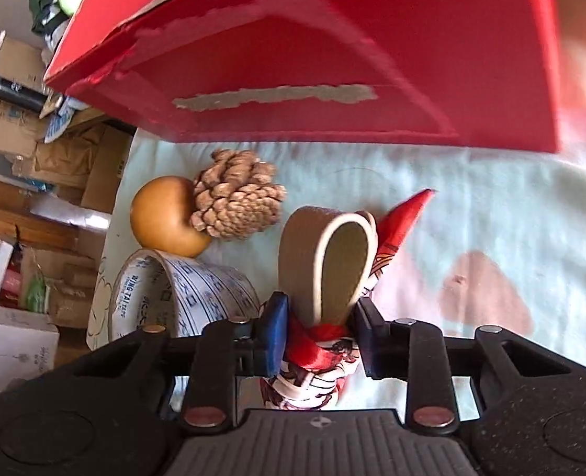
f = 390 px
Query: Estimate how far the spot at pixel [414, 222] lies from the spot at pixel [196, 21] in the physical scene. (in centimeters)
Result: 12.7cm
Query: Which has the lower depth value, the spot at pixel [183, 81] or the spot at pixel [65, 145]?
Result: the spot at pixel [183, 81]
Query: Can you tell how far the red box at [349, 41] is from the camera in centimeters?
Result: 10.5cm
Query: Can you see the tabletop?
Result: yes
